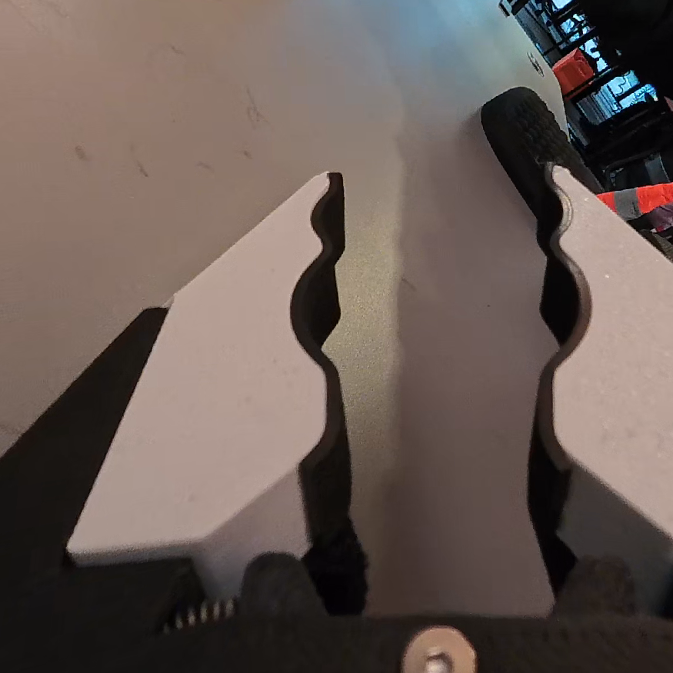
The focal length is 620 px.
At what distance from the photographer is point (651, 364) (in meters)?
0.078

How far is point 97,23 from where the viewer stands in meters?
0.190

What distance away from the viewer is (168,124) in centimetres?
19.6

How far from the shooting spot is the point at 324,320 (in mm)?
110

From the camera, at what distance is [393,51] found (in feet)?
1.193

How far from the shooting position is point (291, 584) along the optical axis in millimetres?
64

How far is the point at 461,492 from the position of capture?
23.0 centimetres

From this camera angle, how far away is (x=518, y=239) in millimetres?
385
